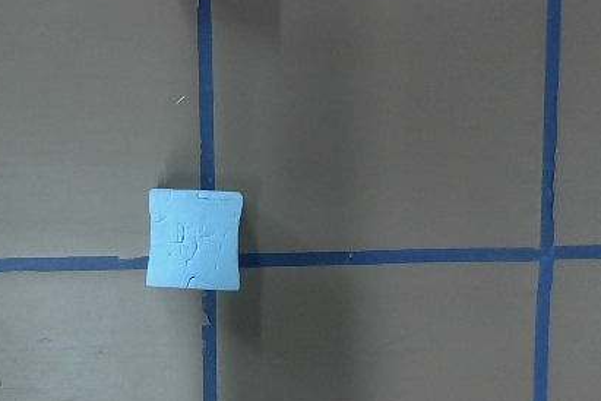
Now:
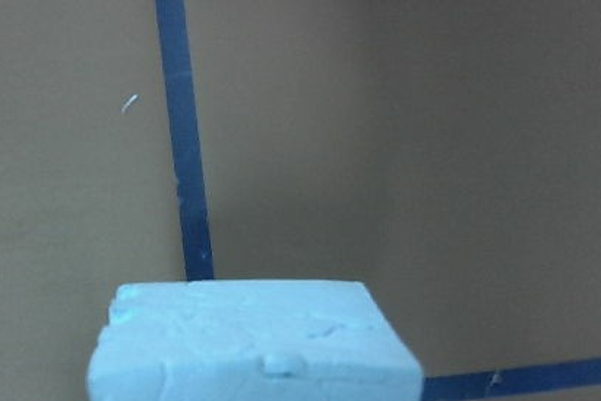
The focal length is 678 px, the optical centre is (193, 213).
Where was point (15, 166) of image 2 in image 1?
[120, 126]
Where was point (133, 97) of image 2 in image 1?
[183, 97]
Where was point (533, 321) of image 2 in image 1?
[372, 227]
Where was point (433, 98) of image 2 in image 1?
[331, 111]
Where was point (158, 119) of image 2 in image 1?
[194, 109]
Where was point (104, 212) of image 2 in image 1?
[162, 154]
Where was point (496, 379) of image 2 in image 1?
[351, 256]
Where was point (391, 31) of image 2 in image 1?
[313, 76]
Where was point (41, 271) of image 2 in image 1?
[128, 181]
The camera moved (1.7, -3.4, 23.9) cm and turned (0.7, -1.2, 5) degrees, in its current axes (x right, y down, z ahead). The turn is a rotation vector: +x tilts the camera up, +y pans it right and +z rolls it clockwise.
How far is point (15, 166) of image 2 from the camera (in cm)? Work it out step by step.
In image 1: (120, 126)
Lens distortion: small
With the camera's turn undone = (120, 126) rotated by (-0.7, 1.2, -5) degrees = (127, 141)
Disparity in x = 127 - 15 = 112 px
Pixels from centre = 127 - 193 = -66 px
Depth = (focal length * move right - pixels from centre * move ahead) / disparity = (678 * 1.7 - (-66) * 23.9) / 112 = (1152.6 - (-1577.4)) / 112 = 2730 / 112 = 24.4 cm
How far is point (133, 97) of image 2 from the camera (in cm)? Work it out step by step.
In image 1: (183, 97)
Lens distortion: small
With the camera's turn undone = (183, 97) rotated by (-0.7, 1.2, -5) degrees = (188, 106)
Disparity in x = 188 - 133 = 55 px
Pixels from centre = 188 - 193 = -5 px
Depth = (focal length * move right - pixels from centre * move ahead) / disparity = (678 * 1.7 - (-5) * 23.9) / 55 = (1152.6 - (-119.5)) / 55 = 1272.1 / 55 = 23.1 cm
